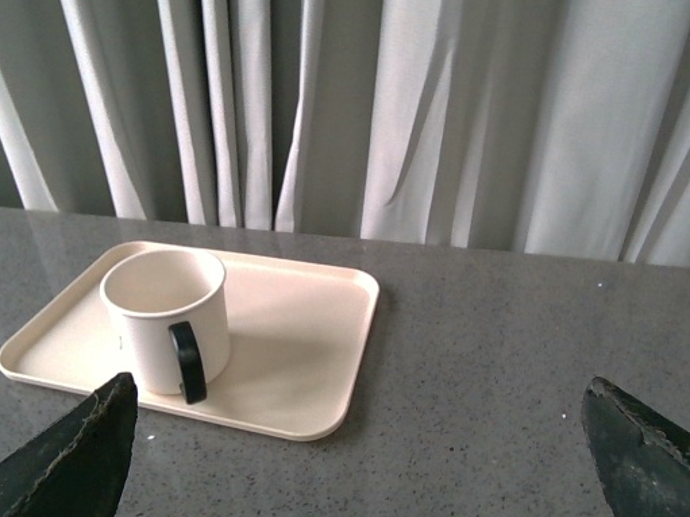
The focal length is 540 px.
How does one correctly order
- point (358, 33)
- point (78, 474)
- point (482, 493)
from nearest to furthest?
point (78, 474)
point (482, 493)
point (358, 33)

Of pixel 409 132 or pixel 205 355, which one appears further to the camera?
pixel 409 132

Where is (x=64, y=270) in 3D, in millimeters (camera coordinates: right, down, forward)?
(-310, 13, 574)

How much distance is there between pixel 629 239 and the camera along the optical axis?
0.594m

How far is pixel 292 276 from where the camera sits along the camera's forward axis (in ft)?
1.876

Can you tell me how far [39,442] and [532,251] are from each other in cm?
61.3

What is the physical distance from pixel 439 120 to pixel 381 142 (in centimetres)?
6.6

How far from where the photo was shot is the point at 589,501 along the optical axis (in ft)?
1.149

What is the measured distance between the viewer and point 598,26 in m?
0.484

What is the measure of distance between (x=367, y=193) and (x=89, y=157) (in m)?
0.361

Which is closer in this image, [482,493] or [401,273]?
[482,493]

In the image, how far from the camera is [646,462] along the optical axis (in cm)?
8.4

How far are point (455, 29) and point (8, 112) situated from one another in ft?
1.684

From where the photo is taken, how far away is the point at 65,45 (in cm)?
59.6

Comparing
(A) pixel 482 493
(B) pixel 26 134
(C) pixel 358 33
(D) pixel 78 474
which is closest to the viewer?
(D) pixel 78 474

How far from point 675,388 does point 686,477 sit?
436mm

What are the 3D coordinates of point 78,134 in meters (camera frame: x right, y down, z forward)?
(-0.334, -0.156, 0.658)

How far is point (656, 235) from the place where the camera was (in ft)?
1.920

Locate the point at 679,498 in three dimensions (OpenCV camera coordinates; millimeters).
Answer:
(48, 34, 78)

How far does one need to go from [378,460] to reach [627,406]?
0.306 meters

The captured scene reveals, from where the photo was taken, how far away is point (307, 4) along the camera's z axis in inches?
20.01

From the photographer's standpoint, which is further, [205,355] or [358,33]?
[358,33]

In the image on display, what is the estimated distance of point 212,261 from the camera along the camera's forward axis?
43.4 centimetres
